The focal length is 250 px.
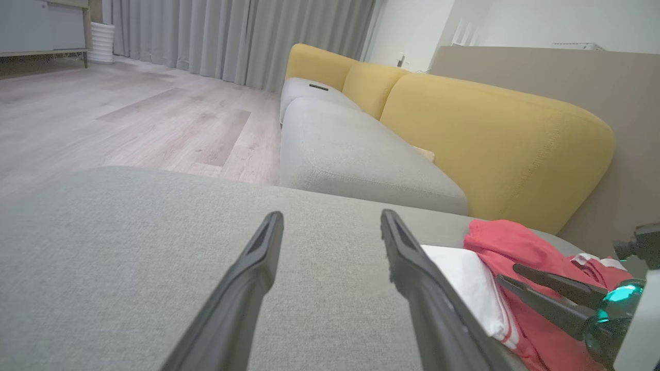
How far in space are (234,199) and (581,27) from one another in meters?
1.675

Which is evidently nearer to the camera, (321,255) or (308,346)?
(308,346)

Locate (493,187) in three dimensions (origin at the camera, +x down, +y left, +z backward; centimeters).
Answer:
(-2.8, -50.5, -77.0)

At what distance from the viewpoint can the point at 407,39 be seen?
2132mm

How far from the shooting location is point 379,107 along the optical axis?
1.701m

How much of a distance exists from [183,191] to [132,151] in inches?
41.10

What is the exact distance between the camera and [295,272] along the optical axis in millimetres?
260

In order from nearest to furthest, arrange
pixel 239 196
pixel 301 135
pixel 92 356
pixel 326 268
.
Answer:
1. pixel 92 356
2. pixel 326 268
3. pixel 239 196
4. pixel 301 135

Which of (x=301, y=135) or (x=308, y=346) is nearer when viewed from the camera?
(x=308, y=346)

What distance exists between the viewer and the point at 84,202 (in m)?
0.285

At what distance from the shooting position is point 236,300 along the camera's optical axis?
0.066m

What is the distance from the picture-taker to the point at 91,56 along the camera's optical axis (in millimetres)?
2264

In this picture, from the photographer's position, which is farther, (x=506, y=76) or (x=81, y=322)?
(x=506, y=76)

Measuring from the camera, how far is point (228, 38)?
10.008 feet

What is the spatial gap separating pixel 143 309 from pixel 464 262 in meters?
0.310

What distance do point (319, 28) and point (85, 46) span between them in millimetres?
2430

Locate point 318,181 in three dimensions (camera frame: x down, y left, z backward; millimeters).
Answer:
(-41, 29, -653)

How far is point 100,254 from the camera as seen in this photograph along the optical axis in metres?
0.226

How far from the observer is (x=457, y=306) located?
0.063 meters

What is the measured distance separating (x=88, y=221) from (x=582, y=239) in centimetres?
118.6

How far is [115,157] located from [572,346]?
4.655 ft

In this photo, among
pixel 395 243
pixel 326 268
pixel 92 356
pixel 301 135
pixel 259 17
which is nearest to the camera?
pixel 395 243

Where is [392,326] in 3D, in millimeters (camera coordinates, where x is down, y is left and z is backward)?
(121, -59, -233)
